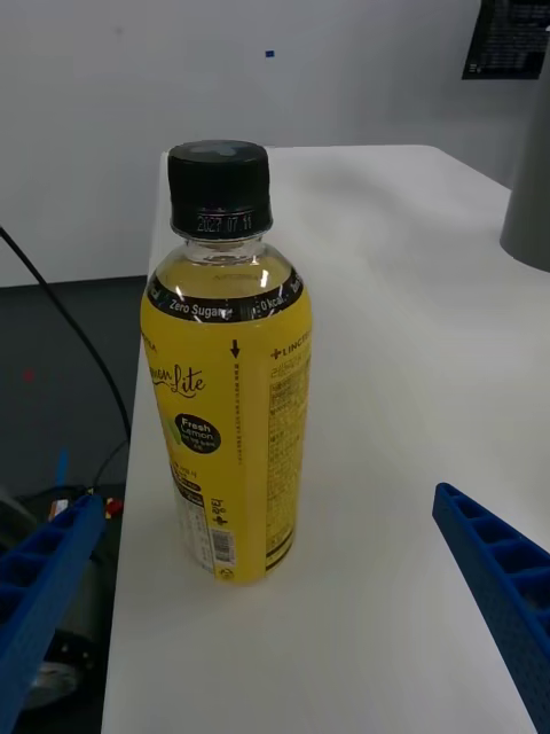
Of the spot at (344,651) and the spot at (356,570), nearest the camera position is the spot at (344,651).
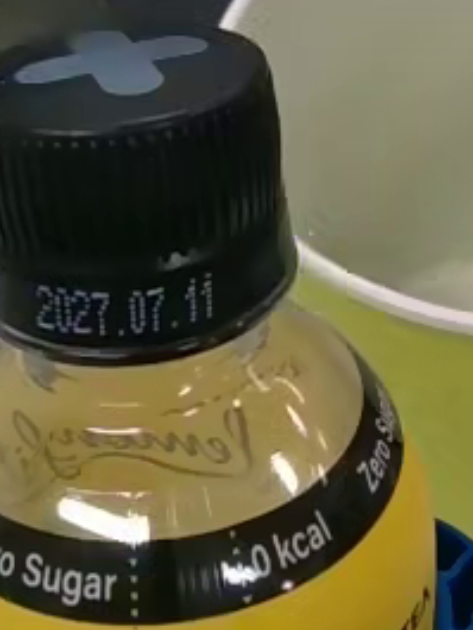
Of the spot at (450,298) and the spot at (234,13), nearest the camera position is the spot at (234,13).
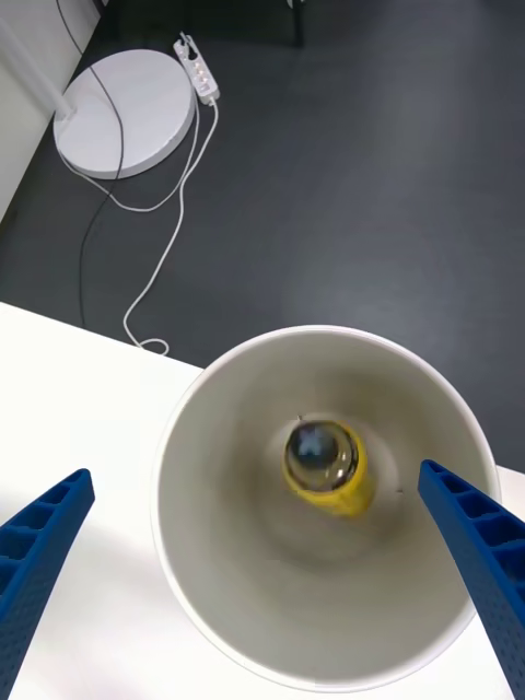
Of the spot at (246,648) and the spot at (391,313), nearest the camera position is the spot at (246,648).
